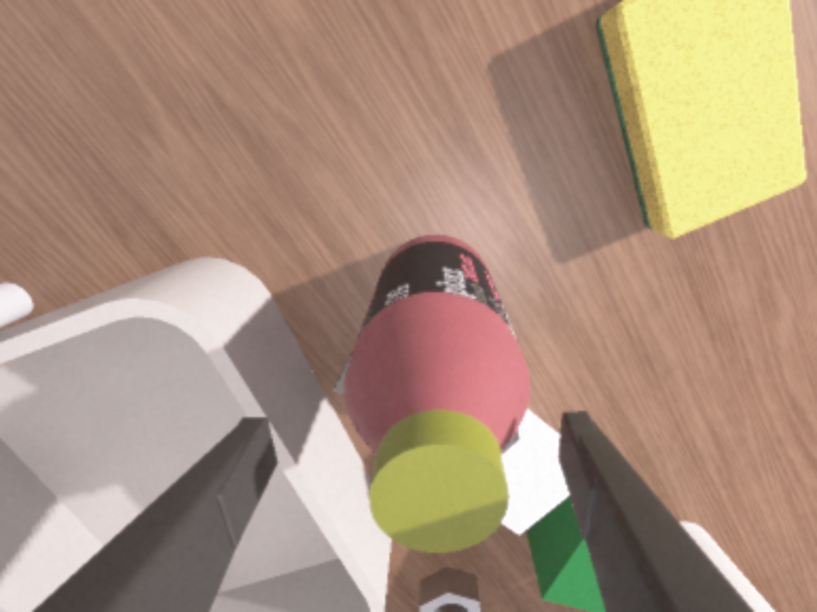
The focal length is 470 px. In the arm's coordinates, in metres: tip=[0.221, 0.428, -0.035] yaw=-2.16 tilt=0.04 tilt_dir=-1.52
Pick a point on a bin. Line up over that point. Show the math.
Bin: pixel (128, 433)
Going straight down, the gripper lands at: (419, 380)
Gap right in the picture ≈ -0.164 m
Gap up in the picture ≈ -0.071 m
Picture right, in the arm's axes = (cos(yaw), sin(yaw)) = (cos(-2.16), sin(-2.16)) = (-0.556, -0.831)
Picture up, in the arm's axes = (-sin(yaw), cos(yaw)) = (0.831, -0.556)
Move = gap right * picture right + gap up * picture up = -0.164 * (-0.556, -0.831) + (-0.071) * (0.831, -0.556) = (0.032, 0.176) m
Target = tip + move = (0.221, 0.428) + (0.032, 0.176) = (0.253, 0.604) m
Distance to move = sqrt(0.032^2 + 0.176^2) = 0.179 m
Lined up before the move (within 0.02 m)? 0.179 >= 0.02, so no
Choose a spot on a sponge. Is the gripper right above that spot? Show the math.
Sponge: pixel (705, 90)
Going straight down, the gripper lands at: (419, 380)
Gap right in the picture ≈ 0.108 m
Gap up in the picture ≈ 0.085 m
Picture right, in the arm's axes = (cos(yaw), sin(yaw)) = (cos(-2.16), sin(-2.16)) = (-0.556, -0.831)
Picture up, in the arm's axes = (-sin(yaw), cos(yaw)) = (0.831, -0.556)
Move = gap right * picture right + gap up * picture up = 0.108 * (-0.556, -0.831) + 0.085 * (0.831, -0.556) = (0.011, -0.137) m
Target = tip + move = (0.221, 0.428) + (0.011, -0.137) = (0.232, 0.291) m
Distance to move = sqrt(0.011^2 + (-0.137)^2) = 0.137 m
Lined up (within 0.02 m)? 0.137 >= 0.02, so no
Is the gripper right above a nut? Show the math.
Nut: pixel (449, 591)
Going straight down, the gripper lands at: (419, 380)
Gap right in the picture ≈ 0.009 m
Gap up in the picture ≈ -0.188 m
Picture right, in the arm's axes = (cos(yaw), sin(yaw)) = (cos(-2.16), sin(-2.16)) = (-0.556, -0.831)
Picture up, in the arm's axes = (-sin(yaw), cos(yaw)) = (0.831, -0.556)
Move = gap right * picture right + gap up * picture up = 0.009 * (-0.556, -0.831) + (-0.188) * (0.831, -0.556) = (-0.161, 0.097) m
Target = tip + move = (0.221, 0.428) + (-0.161, 0.097) = (0.060, 0.525) m
Distance to move = sqrt((-0.161)^2 + 0.097^2) = 0.188 m
Lined up (within 0.02 m)? 0.188 >= 0.02, so no
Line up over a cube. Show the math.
Cube: pixel (532, 473)
Going straight down, the gripper lands at: (419, 380)
Gap right in the picture ≈ 0.050 m
Gap up in the picture ≈ -0.076 m
Picture right, in the arm's axes = (cos(yaw), sin(yaw)) = (cos(-2.16), sin(-2.16)) = (-0.556, -0.831)
Picture up, in the arm's axes = (-sin(yaw), cos(yaw)) = (0.831, -0.556)
Move = gap right * picture right + gap up * picture up = 0.050 * (-0.556, -0.831) + (-0.076) * (0.831, -0.556) = (-0.091, 0.001) m
Target = tip + move = (0.221, 0.428) + (-0.091, 0.001) = (0.130, 0.429) m
Distance to move = sqrt((-0.091)^2 + 0.001^2) = 0.091 m
Lined up before the move (within 0.02 m)? 0.091 >= 0.02, so no
